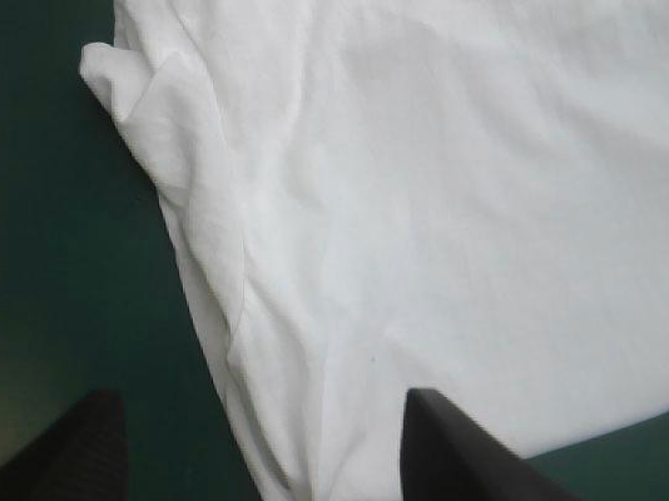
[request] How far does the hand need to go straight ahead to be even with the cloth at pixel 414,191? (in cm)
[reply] 20.9 cm
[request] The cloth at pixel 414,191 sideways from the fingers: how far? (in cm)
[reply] Right by 7.8 cm
